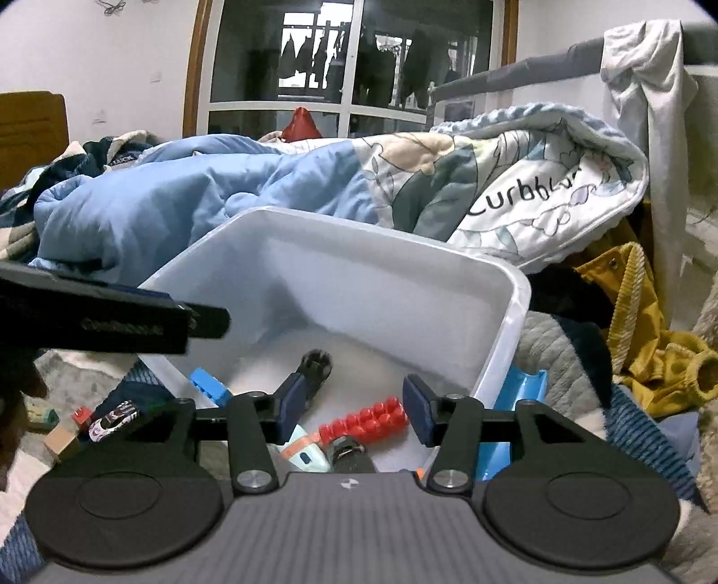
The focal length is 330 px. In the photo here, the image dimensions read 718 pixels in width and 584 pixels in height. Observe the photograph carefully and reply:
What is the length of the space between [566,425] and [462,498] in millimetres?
39

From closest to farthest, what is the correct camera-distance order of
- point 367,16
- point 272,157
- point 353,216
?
point 353,216 < point 272,157 < point 367,16

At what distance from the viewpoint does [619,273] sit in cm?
25.4

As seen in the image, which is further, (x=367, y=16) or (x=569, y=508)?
(x=367, y=16)

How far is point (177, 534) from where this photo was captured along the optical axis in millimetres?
37

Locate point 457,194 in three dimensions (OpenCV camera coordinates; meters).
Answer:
(0.115, -0.119, 0.348)

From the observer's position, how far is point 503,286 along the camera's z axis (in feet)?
0.651

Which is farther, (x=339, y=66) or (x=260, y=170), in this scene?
(x=339, y=66)

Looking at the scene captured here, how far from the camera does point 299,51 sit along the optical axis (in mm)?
1881

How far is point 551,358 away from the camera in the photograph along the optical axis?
20.2 centimetres

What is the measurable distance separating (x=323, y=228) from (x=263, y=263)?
0.096 metres

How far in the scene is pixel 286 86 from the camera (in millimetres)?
2008

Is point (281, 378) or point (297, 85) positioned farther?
point (297, 85)

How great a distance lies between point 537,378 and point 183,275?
284mm

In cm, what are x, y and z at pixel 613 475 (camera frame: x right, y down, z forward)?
(5.2, 3.5, 4.5)

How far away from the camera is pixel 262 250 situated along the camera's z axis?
332 mm

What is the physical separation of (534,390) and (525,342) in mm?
71

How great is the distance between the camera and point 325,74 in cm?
198.2

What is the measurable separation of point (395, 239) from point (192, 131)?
236.2 centimetres

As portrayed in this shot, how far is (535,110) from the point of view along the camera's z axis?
322 millimetres

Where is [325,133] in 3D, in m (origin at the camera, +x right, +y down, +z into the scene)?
(-0.210, -1.186, 2.160)

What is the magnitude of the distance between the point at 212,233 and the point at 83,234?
19.7 cm

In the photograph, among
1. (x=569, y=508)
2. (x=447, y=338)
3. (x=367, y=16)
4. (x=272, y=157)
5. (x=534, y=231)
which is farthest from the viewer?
(x=367, y=16)
